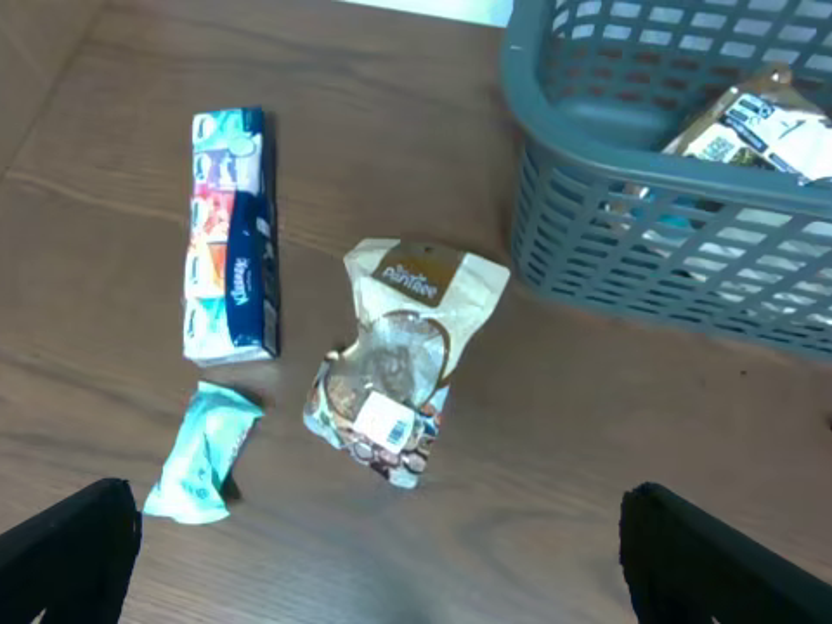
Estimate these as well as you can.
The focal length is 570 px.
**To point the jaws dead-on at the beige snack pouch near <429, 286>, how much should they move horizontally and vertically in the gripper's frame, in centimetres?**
right 4.6, then down 13.1

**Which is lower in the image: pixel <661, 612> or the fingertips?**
pixel <661, 612>

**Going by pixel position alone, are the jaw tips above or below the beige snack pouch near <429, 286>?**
below

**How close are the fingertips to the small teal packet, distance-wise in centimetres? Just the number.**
41.0

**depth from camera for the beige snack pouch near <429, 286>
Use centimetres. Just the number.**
50.9

